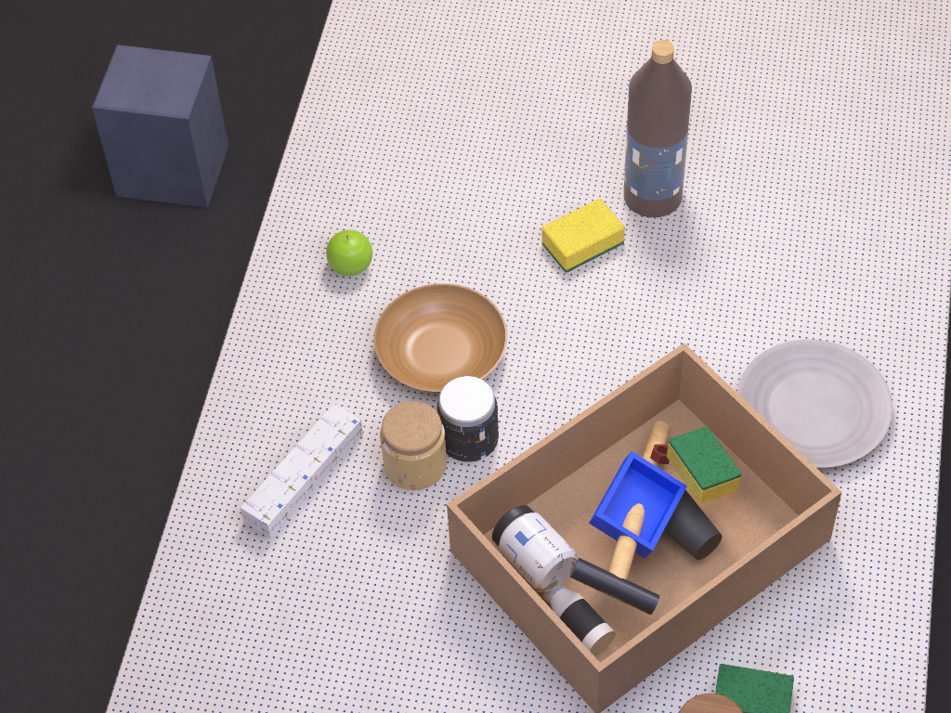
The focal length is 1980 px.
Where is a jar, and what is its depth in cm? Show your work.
Pixel: (413, 446)
Opposite edges: (409, 401), (416, 489)
Size in pixels = √((416 - 409)² + (489 - 401)²) = 88 px
Real size ≈ 12.0 cm
Distance from the camera = focal length · real size / size in pixels = 1980 · 12.0 / 88 = 270.0 cm
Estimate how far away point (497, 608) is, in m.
2.55
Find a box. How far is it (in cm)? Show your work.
Pixel: (302, 471)
Opposite edges: (252, 526), (351, 414)
Size in pixels = √((351 - 252)² + (526 - 414)²) = 149 px
Real size ≈ 20.7 cm
Distance from the camera = focal length · real size / size in pixels = 1980 · 20.7 / 149 = 275.1 cm
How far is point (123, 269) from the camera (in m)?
3.86
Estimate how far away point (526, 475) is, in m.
2.58
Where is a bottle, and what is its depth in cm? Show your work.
Pixel: (657, 134)
Opposite edges: (627, 126), (687, 131)
Size in pixels = √((687 - 627)² + (131 - 126)²) = 60 px
Real size ≈ 8.5 cm
Distance from the camera = focal length · real size / size in pixels = 1980 · 8.5 / 60 = 280.5 cm
